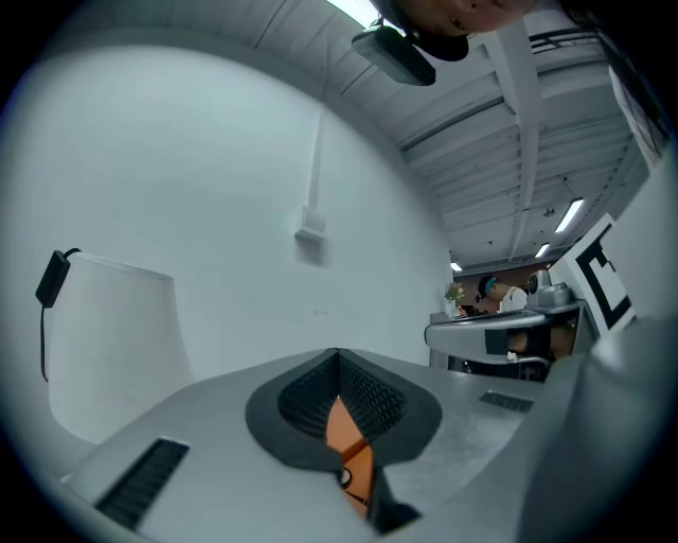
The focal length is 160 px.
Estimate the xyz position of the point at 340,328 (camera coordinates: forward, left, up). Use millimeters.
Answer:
(513, -8, -188)

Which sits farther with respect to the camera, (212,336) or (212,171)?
(212,171)

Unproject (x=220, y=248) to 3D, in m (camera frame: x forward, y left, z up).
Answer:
(0.325, 0.274, 0.054)

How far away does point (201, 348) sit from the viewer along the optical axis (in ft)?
0.865

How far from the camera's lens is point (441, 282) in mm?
1307

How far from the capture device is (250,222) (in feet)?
1.246

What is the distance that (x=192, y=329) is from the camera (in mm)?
260

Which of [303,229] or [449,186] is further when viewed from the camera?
[449,186]

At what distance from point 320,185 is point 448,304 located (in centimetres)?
127.9

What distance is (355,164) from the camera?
0.729 m

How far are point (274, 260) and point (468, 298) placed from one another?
4.839 metres

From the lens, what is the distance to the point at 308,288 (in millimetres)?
463

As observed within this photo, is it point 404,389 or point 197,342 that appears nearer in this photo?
point 404,389

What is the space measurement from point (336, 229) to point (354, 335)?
38.8cm

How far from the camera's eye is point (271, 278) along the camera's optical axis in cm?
39.7

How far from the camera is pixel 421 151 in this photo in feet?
3.905

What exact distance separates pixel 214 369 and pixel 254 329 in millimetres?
133

